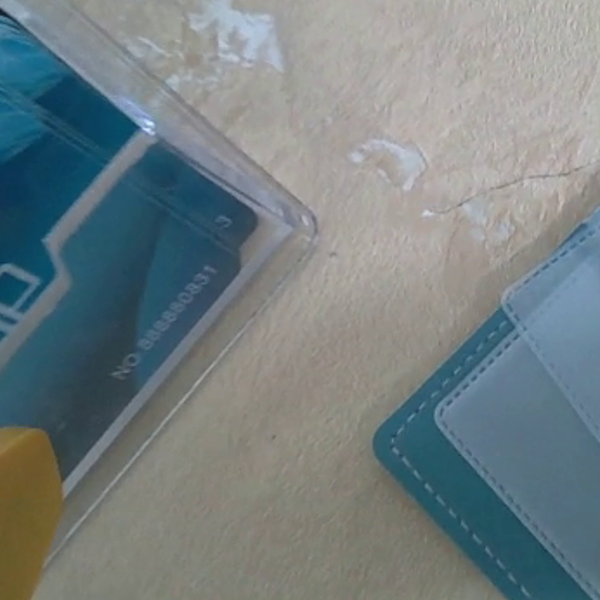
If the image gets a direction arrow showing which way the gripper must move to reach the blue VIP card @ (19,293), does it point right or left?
left
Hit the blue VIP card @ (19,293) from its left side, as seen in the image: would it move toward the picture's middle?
yes
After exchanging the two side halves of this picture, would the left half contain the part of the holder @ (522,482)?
yes
